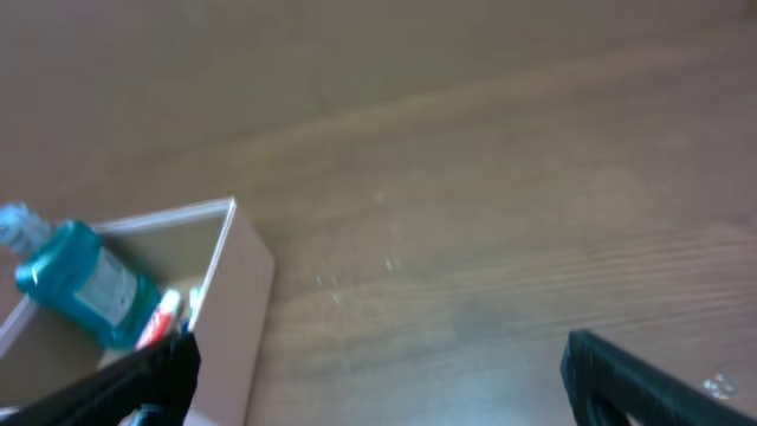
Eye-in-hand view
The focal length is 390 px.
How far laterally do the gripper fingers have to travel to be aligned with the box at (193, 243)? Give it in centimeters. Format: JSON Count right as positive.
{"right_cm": -19.7}

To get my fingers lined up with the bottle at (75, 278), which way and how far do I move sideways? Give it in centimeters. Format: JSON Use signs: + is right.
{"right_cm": -27.2}

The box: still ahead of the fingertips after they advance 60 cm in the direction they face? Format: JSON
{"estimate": false}

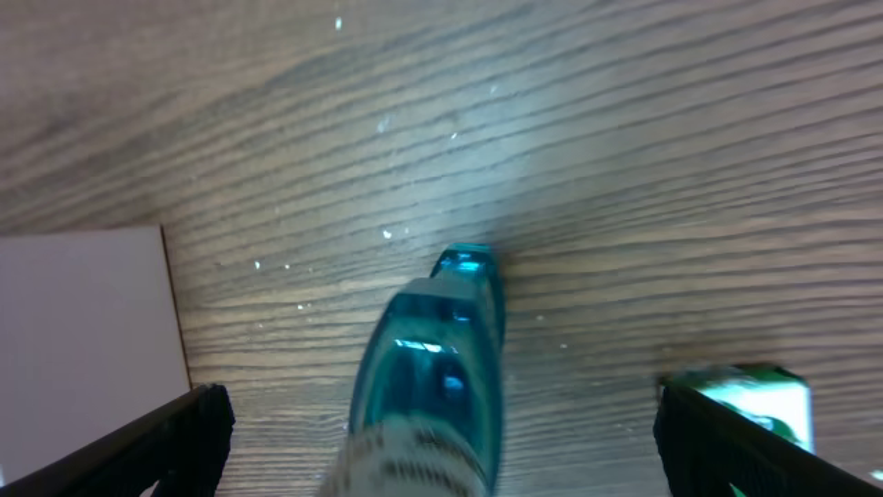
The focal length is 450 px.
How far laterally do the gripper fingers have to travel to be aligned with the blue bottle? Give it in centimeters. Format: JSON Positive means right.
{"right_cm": -0.2}

